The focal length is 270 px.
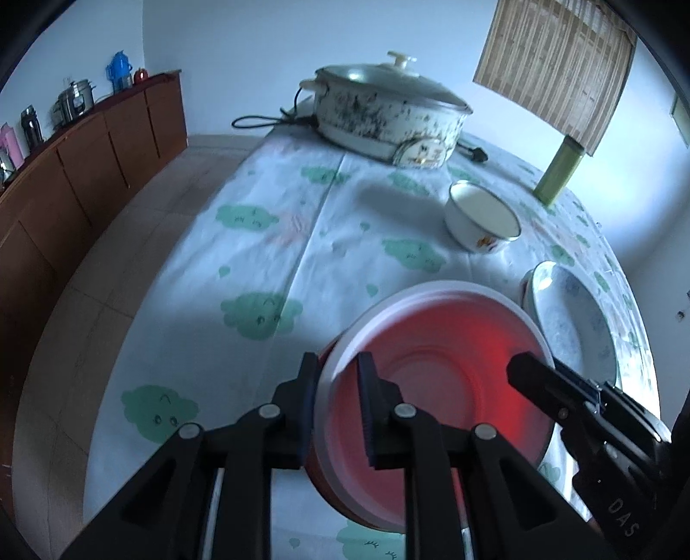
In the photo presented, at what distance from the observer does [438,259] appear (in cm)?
27.1

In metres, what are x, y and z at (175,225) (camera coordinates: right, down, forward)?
(-0.961, -0.414, 1.318)

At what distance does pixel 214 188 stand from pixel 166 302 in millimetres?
1662

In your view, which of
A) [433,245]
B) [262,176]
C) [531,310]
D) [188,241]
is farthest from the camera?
[262,176]

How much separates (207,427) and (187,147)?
255.3cm

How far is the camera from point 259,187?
0.977ft

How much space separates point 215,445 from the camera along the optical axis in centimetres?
6.2

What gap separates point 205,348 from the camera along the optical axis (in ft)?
0.604

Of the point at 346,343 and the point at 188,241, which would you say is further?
the point at 188,241

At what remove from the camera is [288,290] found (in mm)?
224

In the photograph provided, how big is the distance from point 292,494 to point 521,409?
150 mm

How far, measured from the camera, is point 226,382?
6.82 inches

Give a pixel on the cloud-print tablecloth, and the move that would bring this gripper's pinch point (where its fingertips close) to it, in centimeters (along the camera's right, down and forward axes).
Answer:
(258,241), offset (-7.8, -8.8, 11.9)

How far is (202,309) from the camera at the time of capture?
20.1cm

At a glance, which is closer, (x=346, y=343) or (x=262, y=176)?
(x=346, y=343)

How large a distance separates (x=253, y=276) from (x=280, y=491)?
17.6 centimetres

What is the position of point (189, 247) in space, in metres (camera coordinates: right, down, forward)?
(-0.148, -0.047, 0.232)

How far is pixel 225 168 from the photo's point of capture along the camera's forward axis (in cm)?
168.0
